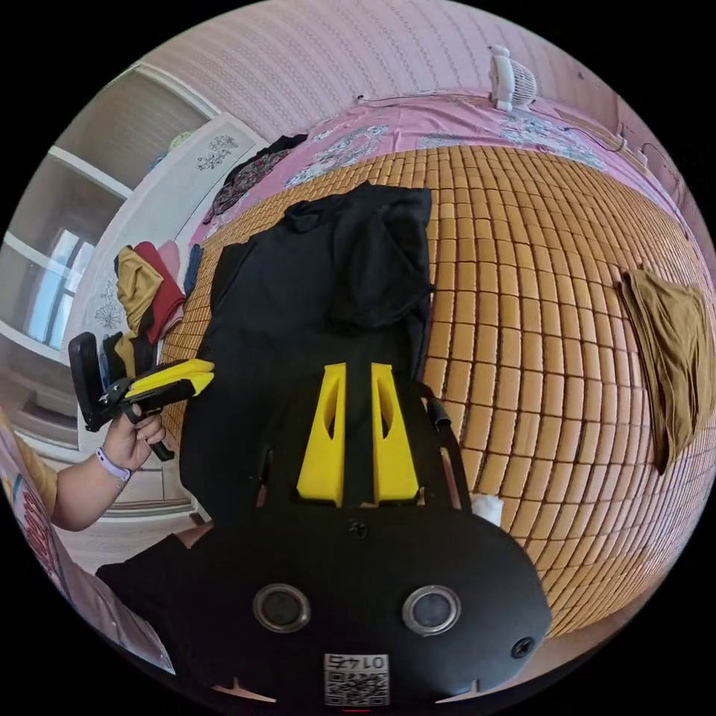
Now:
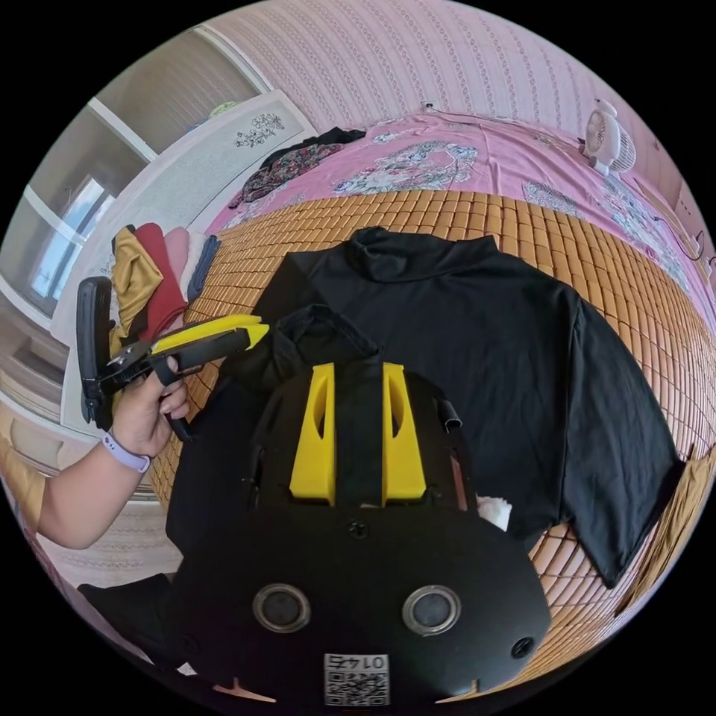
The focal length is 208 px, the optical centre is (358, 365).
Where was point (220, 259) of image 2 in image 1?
[206, 259]
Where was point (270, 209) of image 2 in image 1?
[239, 213]
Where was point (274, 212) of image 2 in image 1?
[242, 214]
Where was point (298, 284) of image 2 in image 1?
[264, 246]
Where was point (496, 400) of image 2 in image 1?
[380, 254]
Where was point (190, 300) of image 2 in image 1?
[187, 293]
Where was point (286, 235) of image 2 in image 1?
[254, 224]
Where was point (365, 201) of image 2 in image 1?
[305, 186]
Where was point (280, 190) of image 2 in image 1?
[244, 198]
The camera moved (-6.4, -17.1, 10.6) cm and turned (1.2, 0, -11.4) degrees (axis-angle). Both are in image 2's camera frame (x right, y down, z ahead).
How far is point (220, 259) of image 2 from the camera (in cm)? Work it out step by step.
Same point in image 1: (206, 259)
Lens distortion: too large to triangulate
Estimated depth ≈ 52.6 cm
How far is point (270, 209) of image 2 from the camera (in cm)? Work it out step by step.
Same point in image 1: (239, 213)
Lens distortion: too large to triangulate
Estimated depth ≈ 53.3 cm
